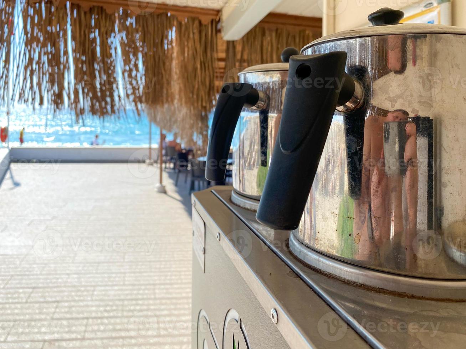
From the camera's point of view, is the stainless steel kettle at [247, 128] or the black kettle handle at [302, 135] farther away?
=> The stainless steel kettle
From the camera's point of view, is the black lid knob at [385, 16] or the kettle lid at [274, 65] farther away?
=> The kettle lid
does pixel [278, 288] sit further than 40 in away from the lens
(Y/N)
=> N
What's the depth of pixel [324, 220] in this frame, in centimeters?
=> Roughly 53.2 cm
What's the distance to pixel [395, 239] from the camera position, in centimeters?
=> Roughly 49.3 cm
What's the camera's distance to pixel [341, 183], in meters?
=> Roughly 0.514 m
